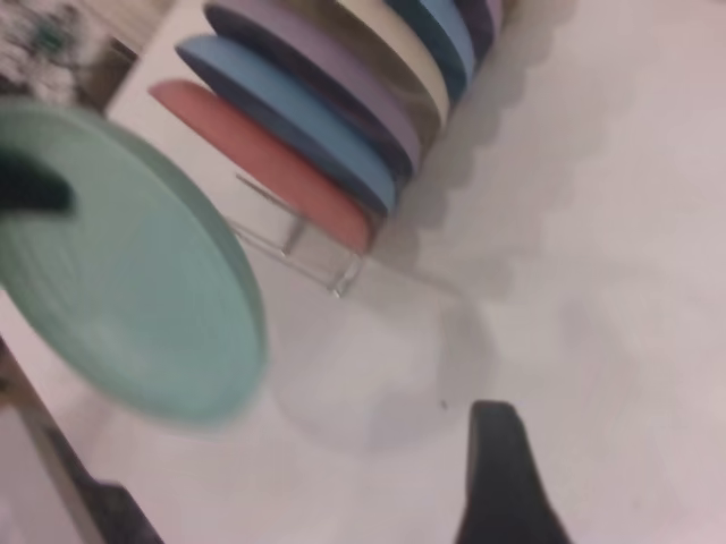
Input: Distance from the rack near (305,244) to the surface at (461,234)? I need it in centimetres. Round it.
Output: 16
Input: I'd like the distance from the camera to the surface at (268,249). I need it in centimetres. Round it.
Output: 64
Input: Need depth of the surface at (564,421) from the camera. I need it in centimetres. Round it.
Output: 43
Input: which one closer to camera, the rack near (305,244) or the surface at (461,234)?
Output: surface at (461,234)
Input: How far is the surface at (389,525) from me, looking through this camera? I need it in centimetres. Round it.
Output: 48
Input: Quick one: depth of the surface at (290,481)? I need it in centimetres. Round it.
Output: 54
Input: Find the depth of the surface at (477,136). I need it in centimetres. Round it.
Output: 54
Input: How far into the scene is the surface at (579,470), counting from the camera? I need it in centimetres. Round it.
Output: 42
